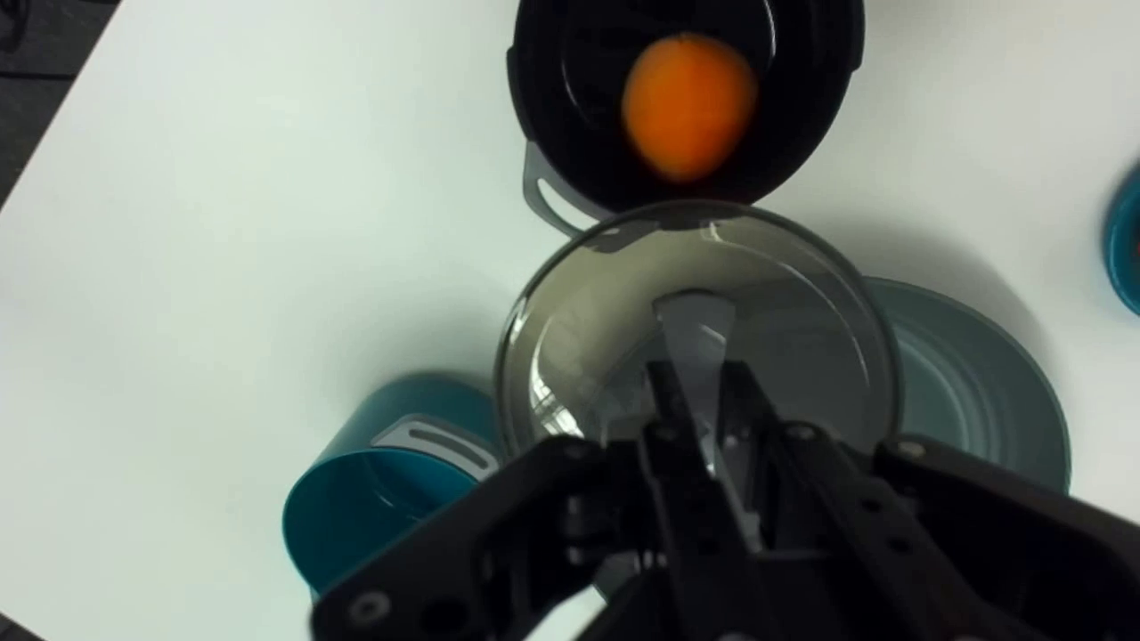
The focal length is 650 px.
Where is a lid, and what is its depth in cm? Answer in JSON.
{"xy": [698, 283], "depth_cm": 17.7}
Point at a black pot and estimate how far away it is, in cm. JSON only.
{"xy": [583, 38], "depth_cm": 28.9}
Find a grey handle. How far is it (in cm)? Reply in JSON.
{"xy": [536, 166], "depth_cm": 24.1}
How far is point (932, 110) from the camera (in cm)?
29.6
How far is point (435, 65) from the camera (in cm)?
30.6
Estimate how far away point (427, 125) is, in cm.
31.7
